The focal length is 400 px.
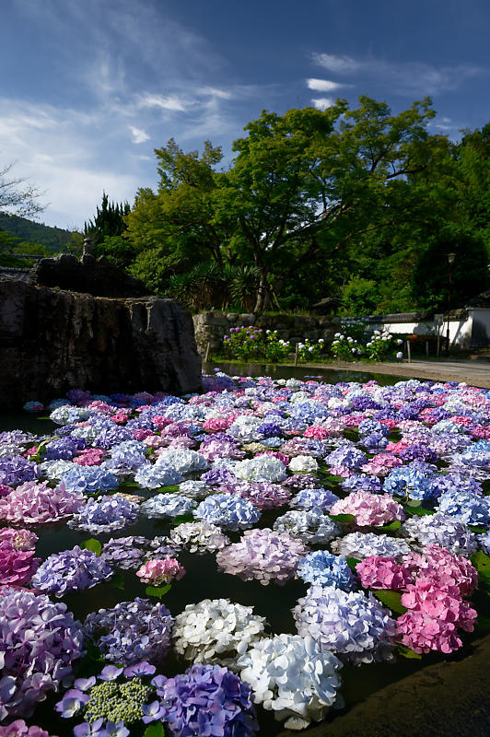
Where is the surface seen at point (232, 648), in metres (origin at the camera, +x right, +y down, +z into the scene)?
(-0.04, 1.01, 1.44)

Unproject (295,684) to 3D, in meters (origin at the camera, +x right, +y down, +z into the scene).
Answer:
(0.15, 0.97, 1.23)

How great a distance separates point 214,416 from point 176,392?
79.8 inches

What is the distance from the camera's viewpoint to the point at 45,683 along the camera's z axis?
122cm

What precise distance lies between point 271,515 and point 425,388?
585cm

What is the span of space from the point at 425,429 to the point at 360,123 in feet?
58.8

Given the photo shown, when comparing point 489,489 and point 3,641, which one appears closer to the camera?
point 3,641

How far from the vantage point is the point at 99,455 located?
11.6 feet

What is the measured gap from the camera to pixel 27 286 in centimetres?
551

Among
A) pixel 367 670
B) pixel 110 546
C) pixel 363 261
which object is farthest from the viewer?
pixel 363 261

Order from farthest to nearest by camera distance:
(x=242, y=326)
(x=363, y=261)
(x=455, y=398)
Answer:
(x=363, y=261) > (x=242, y=326) > (x=455, y=398)

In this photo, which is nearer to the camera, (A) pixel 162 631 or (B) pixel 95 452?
(A) pixel 162 631

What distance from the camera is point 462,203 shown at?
24.1m

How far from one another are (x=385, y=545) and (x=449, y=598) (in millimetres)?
491

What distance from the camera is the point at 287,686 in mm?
1222

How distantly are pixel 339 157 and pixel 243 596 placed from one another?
16868mm

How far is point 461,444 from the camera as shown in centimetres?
405

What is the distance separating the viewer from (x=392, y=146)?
60.3ft

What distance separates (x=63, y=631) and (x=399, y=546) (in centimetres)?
160

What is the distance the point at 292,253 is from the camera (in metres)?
19.0

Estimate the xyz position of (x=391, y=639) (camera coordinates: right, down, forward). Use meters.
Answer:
(0.55, 1.02, 1.51)

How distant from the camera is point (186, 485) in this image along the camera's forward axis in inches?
113
